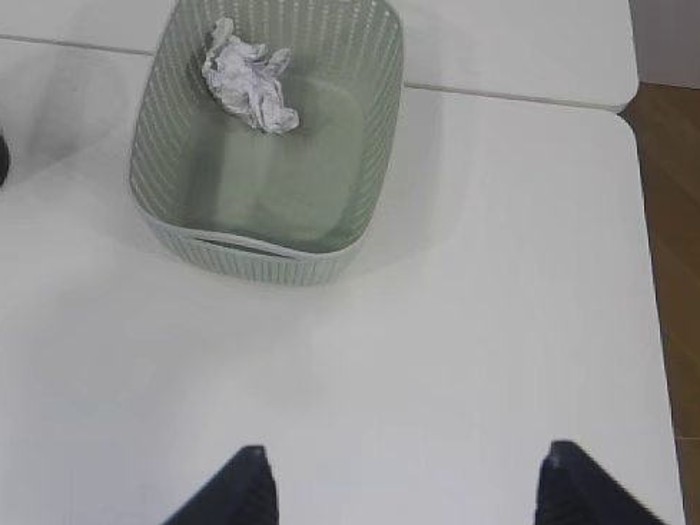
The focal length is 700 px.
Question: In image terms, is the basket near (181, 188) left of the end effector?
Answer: yes

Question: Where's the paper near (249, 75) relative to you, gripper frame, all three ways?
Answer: 9.9 cm left, then 2.3 cm up, then 41.9 cm forward

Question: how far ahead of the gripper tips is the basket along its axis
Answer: roughly 39.7 cm

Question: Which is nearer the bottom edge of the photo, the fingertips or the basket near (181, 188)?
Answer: the fingertips

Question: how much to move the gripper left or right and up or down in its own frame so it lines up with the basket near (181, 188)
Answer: 15.1 cm left, then 5.1 cm down

